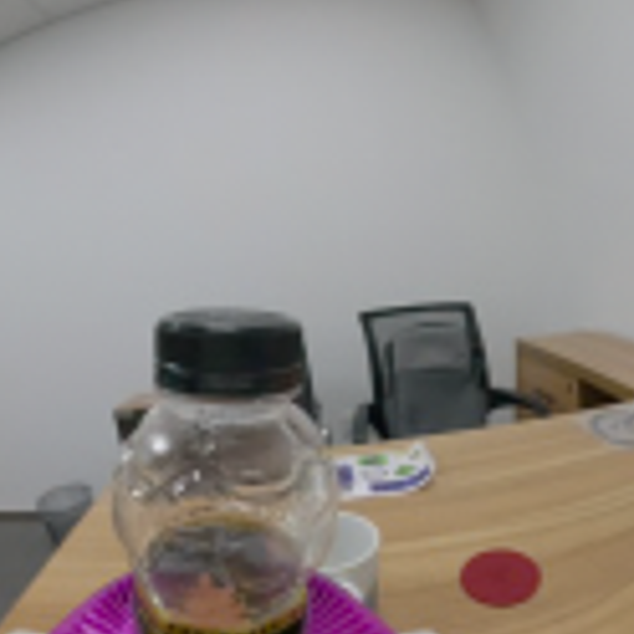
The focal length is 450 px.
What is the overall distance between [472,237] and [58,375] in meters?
1.93

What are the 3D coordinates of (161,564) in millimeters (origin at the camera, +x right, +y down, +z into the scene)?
(-32, 52, 80)

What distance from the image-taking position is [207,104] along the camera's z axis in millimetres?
1713

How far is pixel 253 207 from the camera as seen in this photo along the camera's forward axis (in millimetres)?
1772

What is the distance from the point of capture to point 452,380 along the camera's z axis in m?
1.34

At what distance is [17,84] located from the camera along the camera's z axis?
1591 millimetres

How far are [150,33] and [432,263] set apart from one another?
162.6 cm

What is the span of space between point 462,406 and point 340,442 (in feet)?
2.36

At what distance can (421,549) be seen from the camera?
43.6 cm

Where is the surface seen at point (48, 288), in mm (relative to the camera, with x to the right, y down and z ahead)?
(-1151, -167, 1705)

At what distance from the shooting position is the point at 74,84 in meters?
1.63

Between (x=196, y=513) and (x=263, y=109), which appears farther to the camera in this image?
(x=263, y=109)

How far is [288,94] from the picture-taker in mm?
1742

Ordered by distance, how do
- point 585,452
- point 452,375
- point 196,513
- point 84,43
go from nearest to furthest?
point 196,513
point 585,452
point 452,375
point 84,43

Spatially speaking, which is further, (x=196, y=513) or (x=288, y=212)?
(x=288, y=212)

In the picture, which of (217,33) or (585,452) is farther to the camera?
(217,33)

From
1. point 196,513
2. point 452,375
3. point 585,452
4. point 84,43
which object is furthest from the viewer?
point 84,43

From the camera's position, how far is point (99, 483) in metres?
1.80

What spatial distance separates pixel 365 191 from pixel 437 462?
1374mm

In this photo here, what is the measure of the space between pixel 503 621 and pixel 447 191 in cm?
178.3

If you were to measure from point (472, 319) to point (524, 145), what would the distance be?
102.4 cm

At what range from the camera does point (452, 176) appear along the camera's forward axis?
6.029ft

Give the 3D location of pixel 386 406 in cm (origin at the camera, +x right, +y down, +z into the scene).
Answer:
(21.9, 26.8, 136.0)
